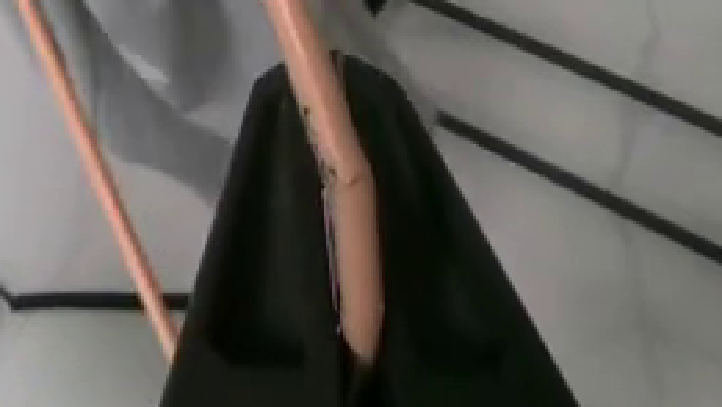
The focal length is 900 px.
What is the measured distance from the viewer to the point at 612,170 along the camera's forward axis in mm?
1145

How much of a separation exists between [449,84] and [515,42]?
10.2cm

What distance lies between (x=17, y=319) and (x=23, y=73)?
0.376 metres

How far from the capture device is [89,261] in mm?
1204

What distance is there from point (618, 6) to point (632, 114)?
15.4 cm

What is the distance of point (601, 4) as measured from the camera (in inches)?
47.51

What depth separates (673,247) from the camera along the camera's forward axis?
111.1 cm

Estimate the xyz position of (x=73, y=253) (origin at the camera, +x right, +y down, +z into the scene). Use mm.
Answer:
(-399, 70, 1212)

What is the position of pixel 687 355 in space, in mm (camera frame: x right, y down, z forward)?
(363, 168, 1078)

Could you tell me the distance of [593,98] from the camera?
3.842 feet

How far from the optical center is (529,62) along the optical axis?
119.6 cm

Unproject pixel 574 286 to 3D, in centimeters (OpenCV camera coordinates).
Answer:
(24.9, 9.6, 111.7)

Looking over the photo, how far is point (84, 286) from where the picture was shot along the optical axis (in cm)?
119.6

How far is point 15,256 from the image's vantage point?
122.0 centimetres

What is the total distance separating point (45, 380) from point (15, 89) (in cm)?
44.0

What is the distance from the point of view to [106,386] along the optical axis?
1158 mm
